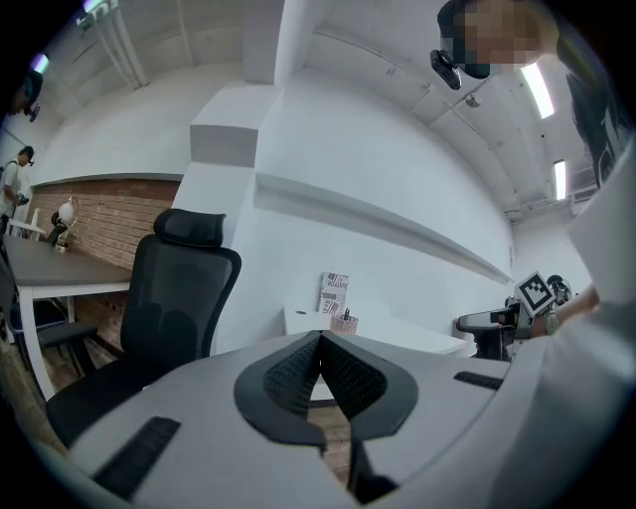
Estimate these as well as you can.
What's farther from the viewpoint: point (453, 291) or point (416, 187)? Point (453, 291)
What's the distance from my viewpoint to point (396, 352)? 2.8 in
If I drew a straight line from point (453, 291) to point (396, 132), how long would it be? 70.7 in
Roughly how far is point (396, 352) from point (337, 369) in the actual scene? 1.5 in
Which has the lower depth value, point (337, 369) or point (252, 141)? Point (337, 369)
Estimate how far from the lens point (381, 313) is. 40.6 in
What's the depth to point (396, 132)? 45.1 in
